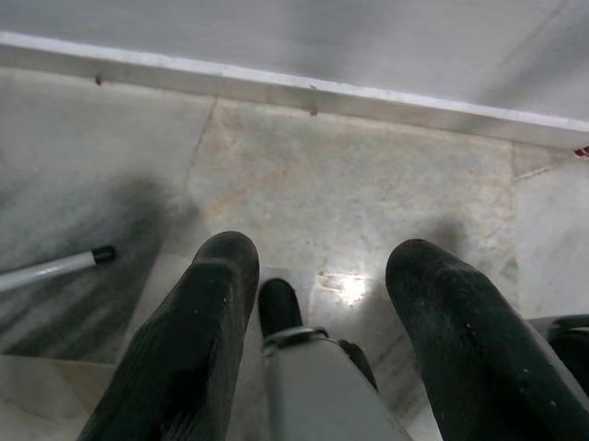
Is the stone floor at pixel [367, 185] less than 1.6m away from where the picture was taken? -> yes
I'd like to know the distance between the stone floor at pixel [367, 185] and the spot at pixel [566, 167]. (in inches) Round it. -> 15in
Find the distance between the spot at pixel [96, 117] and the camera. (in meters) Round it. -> 0.66m
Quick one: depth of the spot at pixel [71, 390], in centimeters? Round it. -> 62cm
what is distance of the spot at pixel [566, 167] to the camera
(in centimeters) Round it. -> 72cm
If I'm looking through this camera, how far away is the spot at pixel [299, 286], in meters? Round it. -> 0.66m
